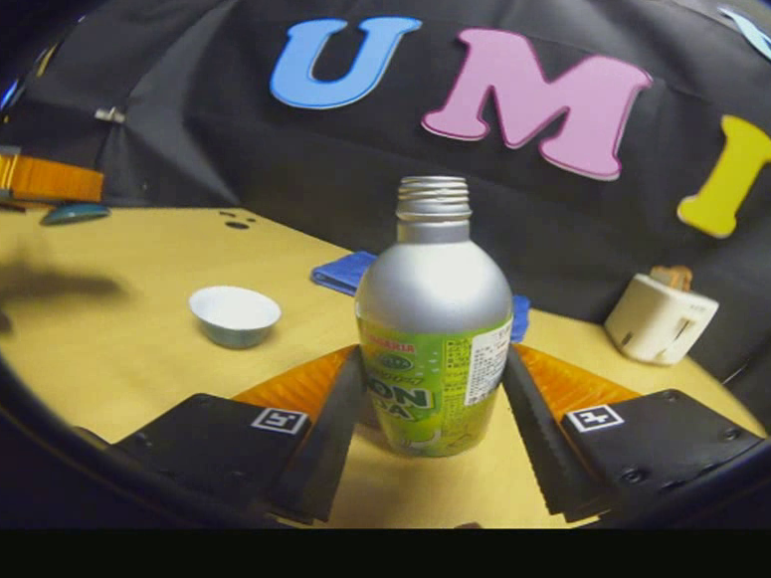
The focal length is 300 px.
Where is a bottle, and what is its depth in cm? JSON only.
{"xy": [433, 334], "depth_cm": 10.3}
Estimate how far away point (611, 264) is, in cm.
49.6
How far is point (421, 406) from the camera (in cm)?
11.2
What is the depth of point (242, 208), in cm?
65.9
